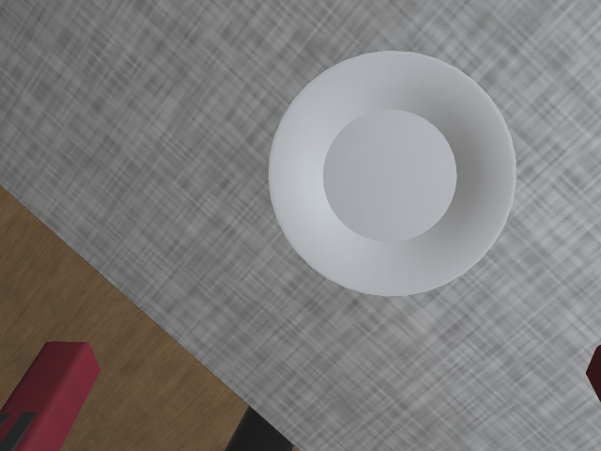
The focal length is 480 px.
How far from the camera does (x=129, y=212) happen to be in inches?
15.34

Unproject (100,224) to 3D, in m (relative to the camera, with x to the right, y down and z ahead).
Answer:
(-0.160, -0.001, 0.398)

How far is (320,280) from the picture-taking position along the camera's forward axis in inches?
14.49

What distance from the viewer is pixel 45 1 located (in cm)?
36.3

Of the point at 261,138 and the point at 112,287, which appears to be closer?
the point at 261,138

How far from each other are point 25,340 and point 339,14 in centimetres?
125.0

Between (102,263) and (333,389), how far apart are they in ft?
0.702

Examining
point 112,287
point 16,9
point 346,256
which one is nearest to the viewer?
point 346,256

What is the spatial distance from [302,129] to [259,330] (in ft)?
0.539

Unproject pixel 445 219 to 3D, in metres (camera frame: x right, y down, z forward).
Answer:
(0.101, -0.004, 0.331)

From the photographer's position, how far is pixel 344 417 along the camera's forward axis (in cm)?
39.2

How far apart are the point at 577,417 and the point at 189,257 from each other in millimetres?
320

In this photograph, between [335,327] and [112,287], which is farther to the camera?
[112,287]

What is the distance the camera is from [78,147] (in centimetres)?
38.6

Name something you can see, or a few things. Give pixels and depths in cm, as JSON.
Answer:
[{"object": "plate", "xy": [392, 173], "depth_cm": 33.3}]

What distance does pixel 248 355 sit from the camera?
397 mm

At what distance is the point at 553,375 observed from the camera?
345mm

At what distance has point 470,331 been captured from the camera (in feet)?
1.153
